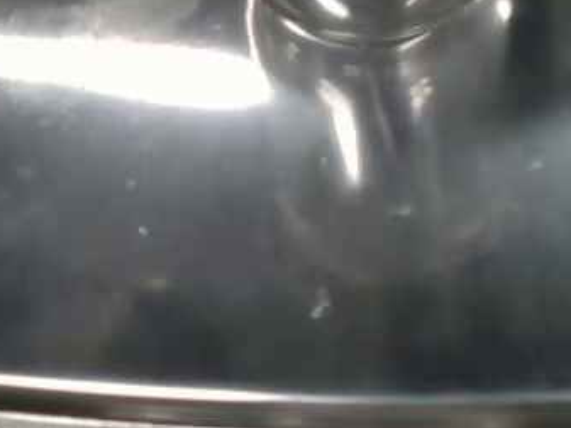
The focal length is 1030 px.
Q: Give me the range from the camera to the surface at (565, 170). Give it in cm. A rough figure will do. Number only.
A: 16
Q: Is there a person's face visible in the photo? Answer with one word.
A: No
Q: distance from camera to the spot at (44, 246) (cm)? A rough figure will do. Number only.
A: 17
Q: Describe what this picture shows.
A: It is a blurry close-up of a dark, glossy surface with bright glare, small specks, and the lower part of a rounded, shiny object at the top.
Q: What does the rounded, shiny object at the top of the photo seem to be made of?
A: It seems to be made of polished metal.
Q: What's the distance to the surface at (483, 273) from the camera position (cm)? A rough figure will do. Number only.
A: 16
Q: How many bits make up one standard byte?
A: Eight bits
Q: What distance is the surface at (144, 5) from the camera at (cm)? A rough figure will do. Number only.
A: 19
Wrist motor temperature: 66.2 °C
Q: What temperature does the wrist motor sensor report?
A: The wrist motor temperature is 66.2 °C.
